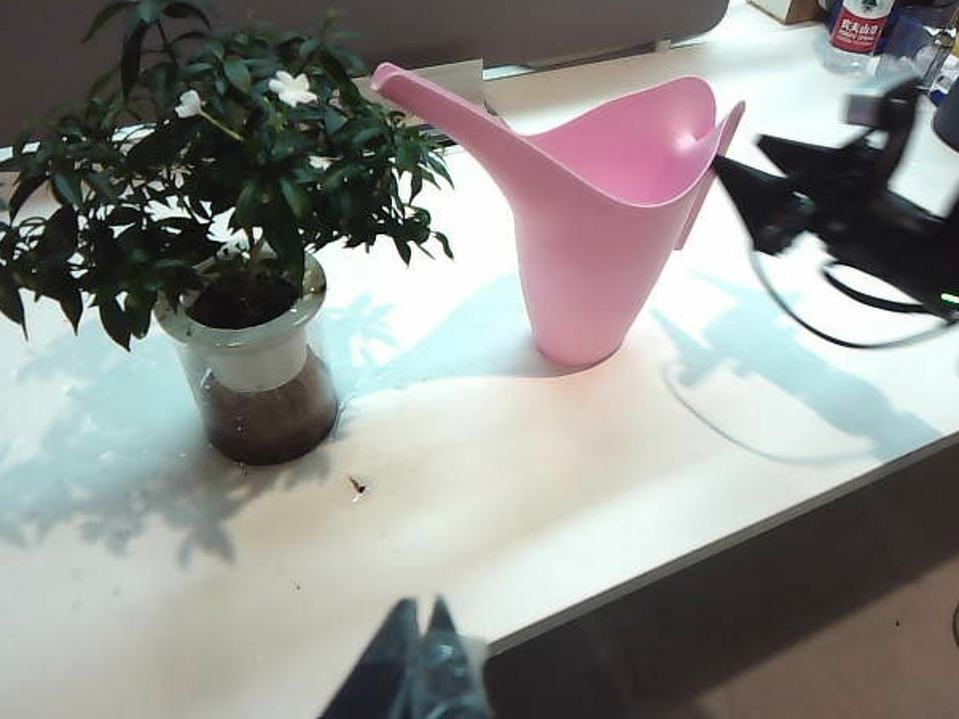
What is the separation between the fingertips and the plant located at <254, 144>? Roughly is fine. 306 mm
